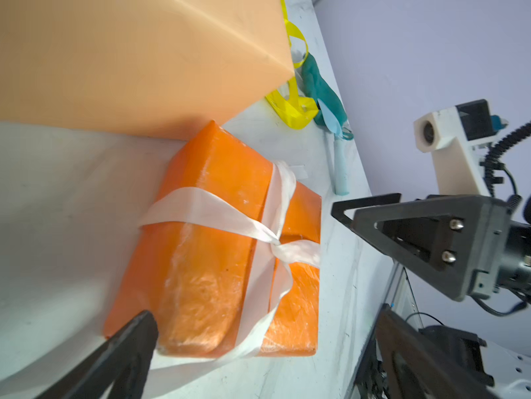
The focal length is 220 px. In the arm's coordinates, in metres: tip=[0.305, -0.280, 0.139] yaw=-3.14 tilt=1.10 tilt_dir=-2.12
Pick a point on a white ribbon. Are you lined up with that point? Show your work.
White ribbon: at (211, 213)
Spot straight below the gripper: (216, 317)
Error right in the picture ≈ -0.011 m
Error up in the picture ≈ 0.053 m
Picture right, in the arm's axes = (cos(yaw), sin(yaw)) = (cos(-3.14), sin(-3.14)) = (-1.000, -0.002)
Picture up, in the arm's axes = (-sin(yaw), cos(yaw)) = (0.002, -1.000)
Move = error right × picture right + error up × picture up = -0.011 × (-1.000, -0.002) + 0.053 × (0.002, -1.000) = (0.011, -0.053) m
New position = tip + move = (0.305, -0.280) + (0.011, -0.053) = (0.316, -0.333) m
Distance to move = √(0.011² + (-0.053)²) = 0.054 m
Lined up (within 0.02 m)? 0.054 ≥ 0.02, so no
